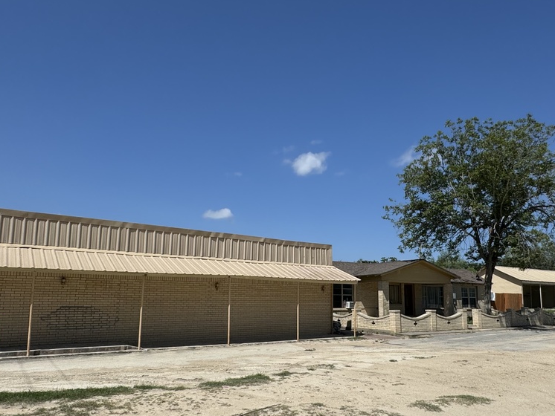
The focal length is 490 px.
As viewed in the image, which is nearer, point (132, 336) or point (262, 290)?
point (132, 336)

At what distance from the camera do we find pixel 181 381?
9846mm

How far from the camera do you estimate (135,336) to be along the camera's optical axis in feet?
56.5

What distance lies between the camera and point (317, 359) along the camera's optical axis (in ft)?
45.6

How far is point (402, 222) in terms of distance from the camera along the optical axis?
3200cm

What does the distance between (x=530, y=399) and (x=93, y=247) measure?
14.4 metres

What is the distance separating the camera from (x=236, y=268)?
1906cm

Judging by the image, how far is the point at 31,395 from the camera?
808 cm

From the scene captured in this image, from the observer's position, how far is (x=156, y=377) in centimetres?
1040

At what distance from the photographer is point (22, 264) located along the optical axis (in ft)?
47.0

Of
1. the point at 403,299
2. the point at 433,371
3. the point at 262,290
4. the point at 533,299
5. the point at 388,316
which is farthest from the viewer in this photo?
the point at 533,299

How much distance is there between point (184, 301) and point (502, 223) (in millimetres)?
21032

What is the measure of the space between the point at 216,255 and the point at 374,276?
11254 millimetres

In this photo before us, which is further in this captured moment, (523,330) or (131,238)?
(523,330)

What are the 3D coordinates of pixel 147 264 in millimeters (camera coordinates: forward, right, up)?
(16810, -4424, -2037)

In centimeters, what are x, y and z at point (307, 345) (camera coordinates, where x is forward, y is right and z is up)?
(1857, 119, -543)

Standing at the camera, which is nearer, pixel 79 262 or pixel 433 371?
pixel 433 371

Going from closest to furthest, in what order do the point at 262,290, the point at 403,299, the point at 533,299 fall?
the point at 262,290, the point at 403,299, the point at 533,299

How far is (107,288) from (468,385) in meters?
12.3

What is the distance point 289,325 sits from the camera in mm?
21369

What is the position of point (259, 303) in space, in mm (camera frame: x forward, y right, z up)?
(20539, -743, -4152)

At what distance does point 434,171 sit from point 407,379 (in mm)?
23245

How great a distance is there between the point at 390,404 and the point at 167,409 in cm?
347
